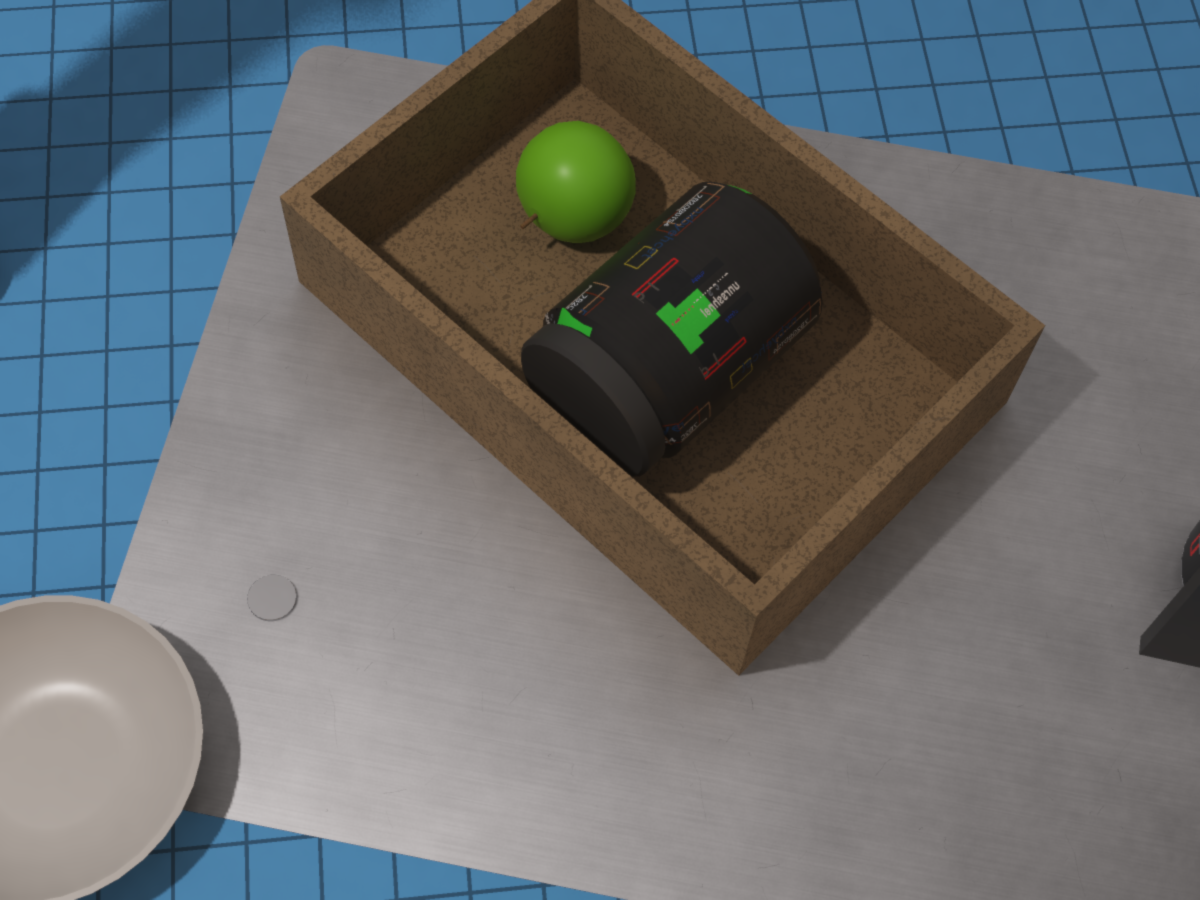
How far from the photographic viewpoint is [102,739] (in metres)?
0.784

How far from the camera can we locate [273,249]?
907mm

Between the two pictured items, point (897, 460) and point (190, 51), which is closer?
point (897, 460)

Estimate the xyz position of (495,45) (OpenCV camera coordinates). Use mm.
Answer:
(-52, -200, 875)

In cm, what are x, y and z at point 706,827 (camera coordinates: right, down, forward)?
(4.7, 16.6, 77.9)

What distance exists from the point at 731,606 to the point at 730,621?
1.5 cm

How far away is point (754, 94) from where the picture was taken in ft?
3.154

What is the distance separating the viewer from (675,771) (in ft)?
2.592

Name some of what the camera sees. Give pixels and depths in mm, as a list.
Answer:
- coin [272, 597]: 819 mm

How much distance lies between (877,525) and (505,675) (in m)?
0.186

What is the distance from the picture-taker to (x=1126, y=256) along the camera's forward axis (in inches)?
36.24

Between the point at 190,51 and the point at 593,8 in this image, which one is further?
the point at 190,51

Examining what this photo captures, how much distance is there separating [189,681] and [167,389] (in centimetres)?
16.9

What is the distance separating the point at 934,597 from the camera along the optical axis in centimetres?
83.1

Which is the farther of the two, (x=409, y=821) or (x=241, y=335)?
(x=241, y=335)

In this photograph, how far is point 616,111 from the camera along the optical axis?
0.948m

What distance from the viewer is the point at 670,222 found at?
0.822 m

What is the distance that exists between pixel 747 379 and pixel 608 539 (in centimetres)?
9.8
